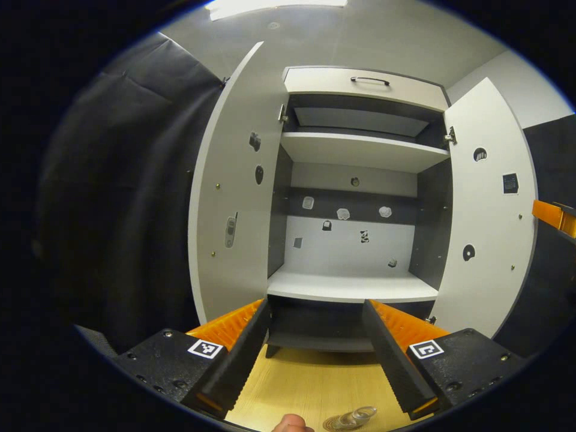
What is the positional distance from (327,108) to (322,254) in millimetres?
573

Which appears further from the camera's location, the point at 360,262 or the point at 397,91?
the point at 360,262

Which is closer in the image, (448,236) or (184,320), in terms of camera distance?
(448,236)

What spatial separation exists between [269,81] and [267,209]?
0.329 metres

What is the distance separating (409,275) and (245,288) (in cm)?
53.4

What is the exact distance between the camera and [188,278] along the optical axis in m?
0.728

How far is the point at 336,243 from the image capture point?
656 millimetres

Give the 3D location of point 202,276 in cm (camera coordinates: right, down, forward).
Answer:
(-10.6, 8.1, 20.7)

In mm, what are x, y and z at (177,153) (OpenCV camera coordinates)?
(-450, -279, 639)

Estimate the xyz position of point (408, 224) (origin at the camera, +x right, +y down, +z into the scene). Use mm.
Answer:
(434, 33, 597)

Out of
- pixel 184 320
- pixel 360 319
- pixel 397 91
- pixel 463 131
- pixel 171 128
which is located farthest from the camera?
pixel 184 320

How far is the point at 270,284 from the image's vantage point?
0.461m

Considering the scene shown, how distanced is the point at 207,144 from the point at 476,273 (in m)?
0.493

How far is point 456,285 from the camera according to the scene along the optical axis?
0.259 metres

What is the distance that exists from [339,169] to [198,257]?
0.600m

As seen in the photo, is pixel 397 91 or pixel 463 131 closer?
pixel 463 131

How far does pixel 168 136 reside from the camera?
0.568m

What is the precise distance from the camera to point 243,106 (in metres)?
0.252

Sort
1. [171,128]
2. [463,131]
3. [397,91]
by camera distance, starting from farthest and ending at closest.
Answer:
[171,128] → [397,91] → [463,131]

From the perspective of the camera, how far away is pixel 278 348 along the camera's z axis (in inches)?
19.26

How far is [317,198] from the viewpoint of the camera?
67.8 centimetres

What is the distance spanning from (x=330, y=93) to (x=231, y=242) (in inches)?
19.81

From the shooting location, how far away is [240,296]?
0.981 ft
